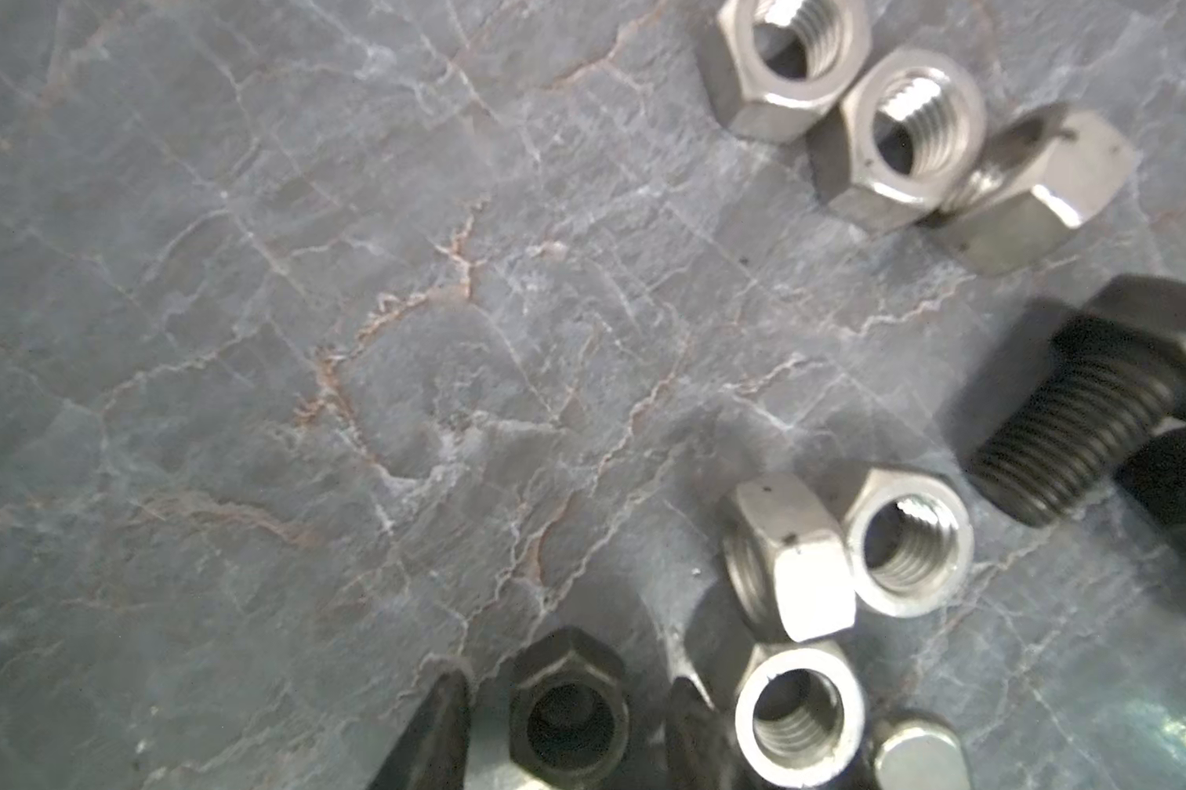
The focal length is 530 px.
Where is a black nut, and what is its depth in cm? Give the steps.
Position in the image: (570, 708)
Endpoints: (509, 708), (628, 708)
Size in the image = 628 - 509 = 119 px
Real size ≈ 2.0 cm
Depth = focal length * real size / size in the image = 530 * 2.0 / 119 = 8.9 cm
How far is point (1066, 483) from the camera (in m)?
0.086
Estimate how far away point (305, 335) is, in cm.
9.0
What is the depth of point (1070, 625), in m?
0.102
